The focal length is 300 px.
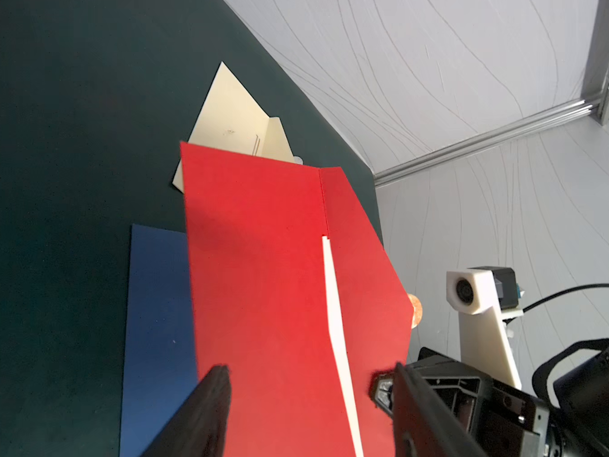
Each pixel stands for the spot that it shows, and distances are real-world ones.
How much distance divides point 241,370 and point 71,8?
33.2 cm

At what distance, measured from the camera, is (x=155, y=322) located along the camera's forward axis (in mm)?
275

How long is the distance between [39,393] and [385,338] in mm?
225

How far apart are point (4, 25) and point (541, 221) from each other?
3.027ft

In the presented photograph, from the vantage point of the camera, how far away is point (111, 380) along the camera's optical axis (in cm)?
24.0

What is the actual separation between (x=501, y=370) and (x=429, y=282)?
23.88 inches

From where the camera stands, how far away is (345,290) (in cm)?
19.7

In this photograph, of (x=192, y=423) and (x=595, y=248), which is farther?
(x=595, y=248)

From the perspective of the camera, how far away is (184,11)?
0.396 metres

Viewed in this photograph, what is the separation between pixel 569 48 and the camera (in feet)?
1.874

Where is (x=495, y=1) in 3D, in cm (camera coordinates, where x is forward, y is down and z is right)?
(49.1, -36.6, 32.9)

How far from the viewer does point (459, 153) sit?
83.2 cm

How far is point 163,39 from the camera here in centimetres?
35.3

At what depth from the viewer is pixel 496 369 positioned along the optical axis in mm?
228

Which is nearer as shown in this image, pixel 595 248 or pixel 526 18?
pixel 526 18

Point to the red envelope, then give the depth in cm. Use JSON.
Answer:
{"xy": [270, 279], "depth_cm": 16.9}

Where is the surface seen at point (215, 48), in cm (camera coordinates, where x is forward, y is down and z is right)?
(43.2, -24.6, -12.9)

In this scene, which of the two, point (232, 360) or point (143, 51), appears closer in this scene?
point (232, 360)
